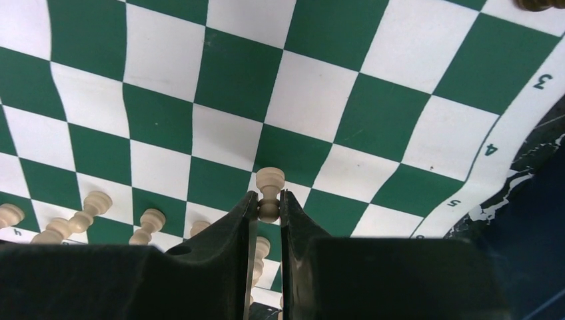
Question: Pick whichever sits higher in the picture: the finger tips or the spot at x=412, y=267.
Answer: In the picture, the finger tips appear higher than the spot at x=412, y=267.

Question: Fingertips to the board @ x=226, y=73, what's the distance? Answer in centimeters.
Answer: 6.5 centimeters in a straight line.

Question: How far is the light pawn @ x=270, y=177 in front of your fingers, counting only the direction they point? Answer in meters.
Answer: It's 0.015 meters.

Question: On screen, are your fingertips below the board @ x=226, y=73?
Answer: Yes.

